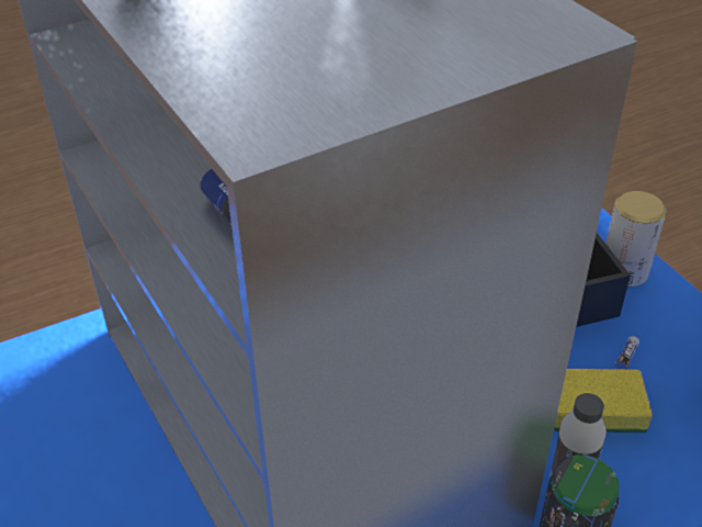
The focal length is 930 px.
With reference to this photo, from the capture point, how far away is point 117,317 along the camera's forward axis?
1215 millimetres

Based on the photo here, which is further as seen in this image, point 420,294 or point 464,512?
point 464,512

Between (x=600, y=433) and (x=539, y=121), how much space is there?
0.469 metres

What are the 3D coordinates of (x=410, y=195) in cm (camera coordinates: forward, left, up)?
(59.3, -3.8, 4.3)

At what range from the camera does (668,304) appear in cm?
125.7

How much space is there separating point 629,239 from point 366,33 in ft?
2.302

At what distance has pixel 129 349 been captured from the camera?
3.912ft

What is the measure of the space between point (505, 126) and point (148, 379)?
2.280 feet

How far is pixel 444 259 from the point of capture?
0.651 meters

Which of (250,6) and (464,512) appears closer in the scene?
(250,6)

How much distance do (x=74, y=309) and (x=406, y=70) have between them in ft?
6.748

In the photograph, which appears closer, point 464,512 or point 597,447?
point 464,512

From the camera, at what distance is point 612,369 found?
1130 mm

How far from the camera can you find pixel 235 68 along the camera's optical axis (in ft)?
1.974

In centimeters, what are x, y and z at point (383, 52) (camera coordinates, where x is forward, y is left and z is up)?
(61.5, -2.1, 14.0)

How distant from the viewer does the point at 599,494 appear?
916 millimetres

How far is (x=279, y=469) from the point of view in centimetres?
69.4
